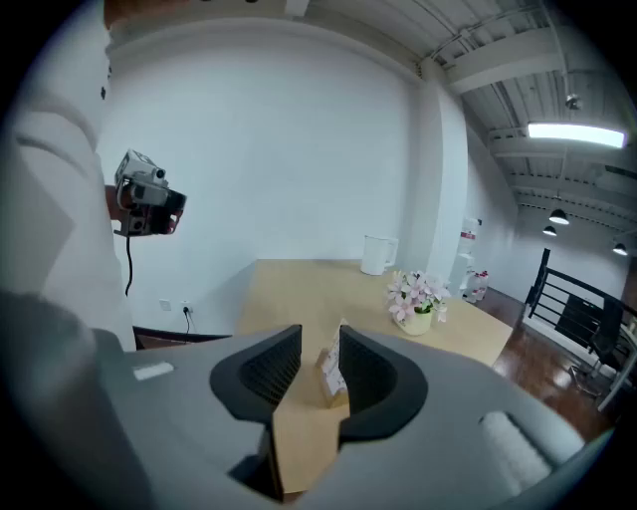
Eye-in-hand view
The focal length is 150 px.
depth at the holder at 330,376 (cm) ... 25
the point at 183,280 observed depth (cm) ... 84
nearer the camera, the point at 261,155 or the point at 317,251 ... point at 261,155
